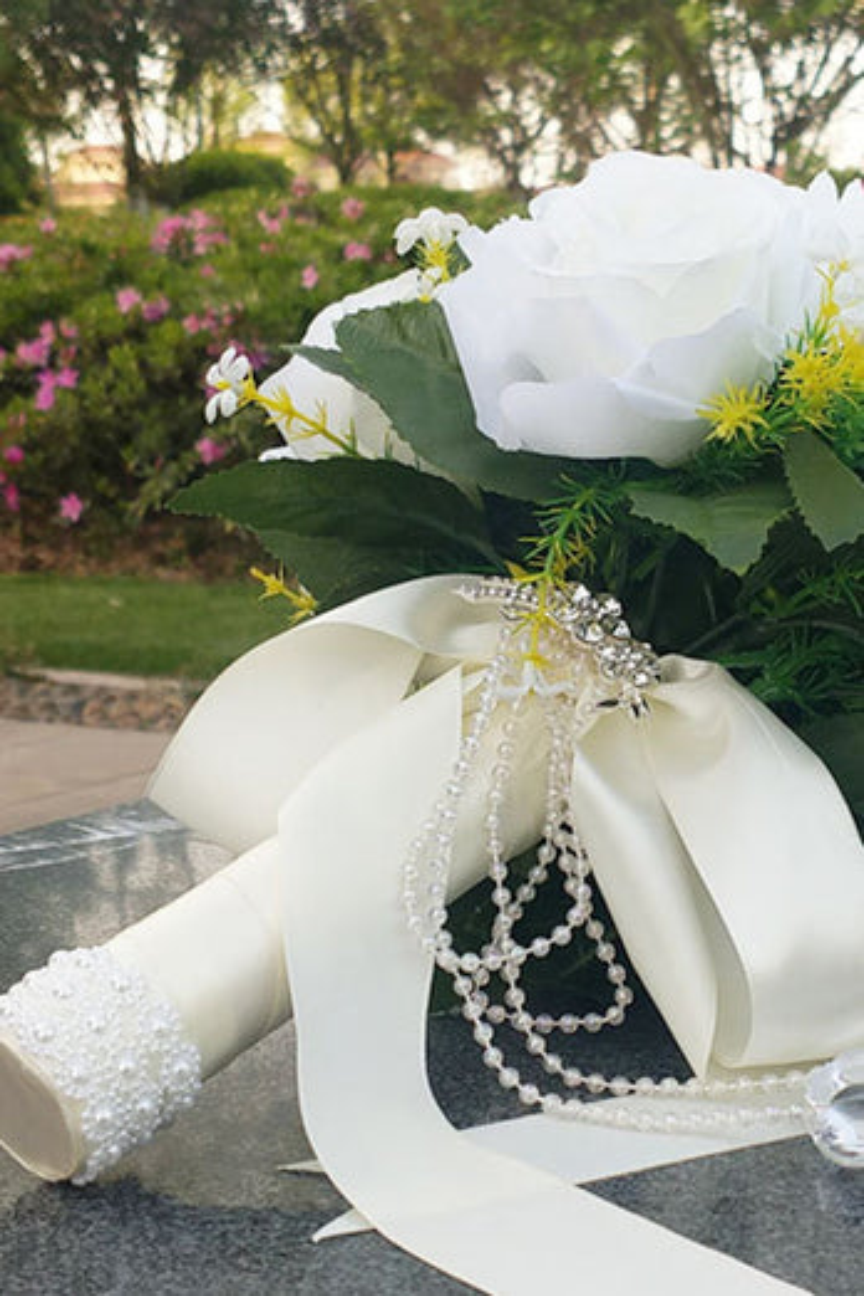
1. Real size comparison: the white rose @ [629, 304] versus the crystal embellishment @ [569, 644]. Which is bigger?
the white rose
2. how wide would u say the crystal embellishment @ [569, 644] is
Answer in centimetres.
2.7 cm
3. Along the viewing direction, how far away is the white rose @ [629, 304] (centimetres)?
58.5 cm
